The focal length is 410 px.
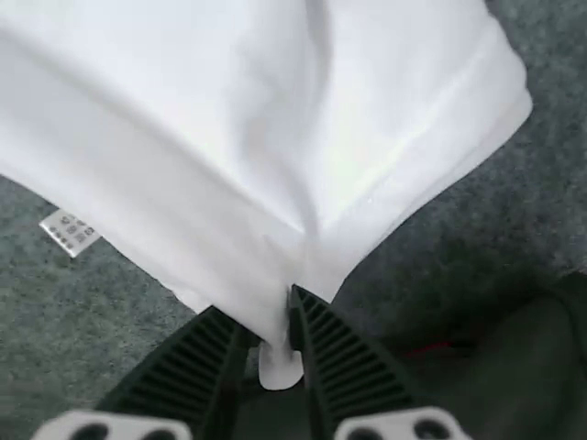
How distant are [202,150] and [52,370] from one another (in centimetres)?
11.4

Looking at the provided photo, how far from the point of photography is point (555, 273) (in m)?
0.171

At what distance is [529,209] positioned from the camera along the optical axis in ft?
0.525

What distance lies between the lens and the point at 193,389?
3.36 inches

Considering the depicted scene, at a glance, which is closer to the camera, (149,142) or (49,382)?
(149,142)

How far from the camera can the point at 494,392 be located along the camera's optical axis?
0.141 m

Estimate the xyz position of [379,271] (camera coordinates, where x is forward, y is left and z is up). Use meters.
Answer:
(0.165, -0.031, -0.020)

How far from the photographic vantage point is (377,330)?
0.175 meters

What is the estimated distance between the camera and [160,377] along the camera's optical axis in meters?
0.086

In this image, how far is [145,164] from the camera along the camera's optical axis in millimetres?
132

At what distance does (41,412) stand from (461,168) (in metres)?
0.197

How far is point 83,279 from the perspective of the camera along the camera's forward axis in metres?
0.154

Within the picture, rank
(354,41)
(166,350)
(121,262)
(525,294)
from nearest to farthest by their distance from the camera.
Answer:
1. (166,350)
2. (354,41)
3. (121,262)
4. (525,294)

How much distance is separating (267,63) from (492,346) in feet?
0.391

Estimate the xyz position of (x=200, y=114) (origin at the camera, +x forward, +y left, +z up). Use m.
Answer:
(0.131, 0.032, 0.034)

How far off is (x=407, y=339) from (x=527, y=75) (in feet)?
0.366

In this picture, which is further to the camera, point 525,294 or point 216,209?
point 525,294

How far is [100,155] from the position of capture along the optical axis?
0.130 meters

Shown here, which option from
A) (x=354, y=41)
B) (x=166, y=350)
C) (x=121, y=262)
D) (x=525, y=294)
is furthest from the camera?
(x=525, y=294)

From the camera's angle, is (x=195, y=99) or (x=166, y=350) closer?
(x=166, y=350)

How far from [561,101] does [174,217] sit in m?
0.139

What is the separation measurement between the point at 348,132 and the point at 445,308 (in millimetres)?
88

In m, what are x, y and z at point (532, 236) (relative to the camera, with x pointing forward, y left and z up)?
(0.165, -0.091, -0.007)
